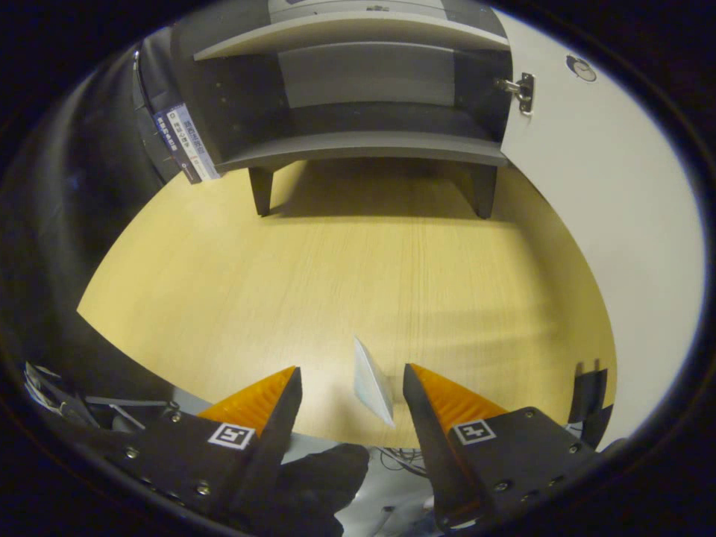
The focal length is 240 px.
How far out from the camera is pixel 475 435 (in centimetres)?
6.0

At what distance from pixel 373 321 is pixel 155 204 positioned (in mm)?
639

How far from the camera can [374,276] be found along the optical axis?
286mm

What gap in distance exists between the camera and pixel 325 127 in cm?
29.0

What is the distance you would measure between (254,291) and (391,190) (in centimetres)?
27.3

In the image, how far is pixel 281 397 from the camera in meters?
0.100

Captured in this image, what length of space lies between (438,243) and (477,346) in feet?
0.516

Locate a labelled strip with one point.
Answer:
[188,141]

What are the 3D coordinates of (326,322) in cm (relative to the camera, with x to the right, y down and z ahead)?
(-3.4, 6.7, 25.7)

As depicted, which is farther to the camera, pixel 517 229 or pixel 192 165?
pixel 192 165

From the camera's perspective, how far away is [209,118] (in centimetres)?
19.2

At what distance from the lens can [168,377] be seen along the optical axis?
22.0 cm

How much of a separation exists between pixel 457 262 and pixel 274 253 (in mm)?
241

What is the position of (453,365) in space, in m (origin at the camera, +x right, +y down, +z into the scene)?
(0.097, 0.111, 0.216)

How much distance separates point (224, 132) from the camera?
0.753 feet

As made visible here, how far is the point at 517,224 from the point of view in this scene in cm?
32.3

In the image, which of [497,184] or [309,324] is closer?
[309,324]

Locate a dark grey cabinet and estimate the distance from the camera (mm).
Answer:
(356,141), 242 mm

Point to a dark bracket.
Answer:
[588, 395]

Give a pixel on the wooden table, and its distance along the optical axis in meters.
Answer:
(334, 283), 0.285 meters

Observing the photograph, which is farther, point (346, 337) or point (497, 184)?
point (497, 184)
